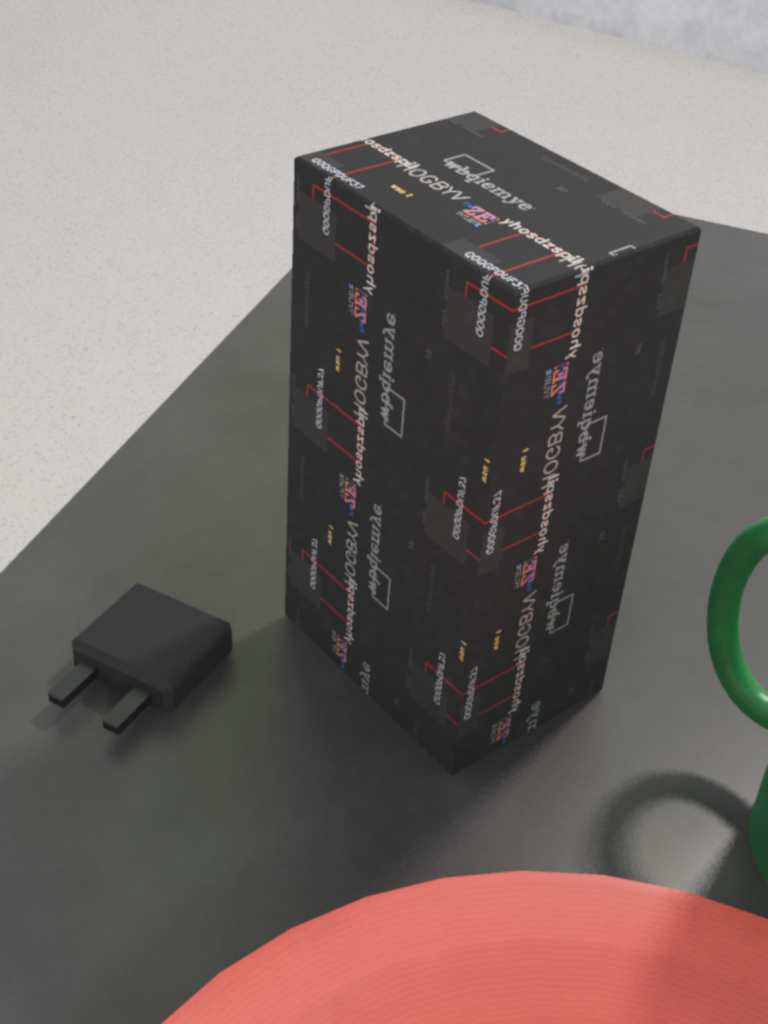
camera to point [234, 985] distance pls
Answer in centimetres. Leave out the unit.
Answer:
36.0
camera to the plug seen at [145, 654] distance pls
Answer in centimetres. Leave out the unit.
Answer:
45.9
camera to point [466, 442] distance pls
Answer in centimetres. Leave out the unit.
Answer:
37.5
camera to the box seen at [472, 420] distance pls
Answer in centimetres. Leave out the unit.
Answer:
37.0
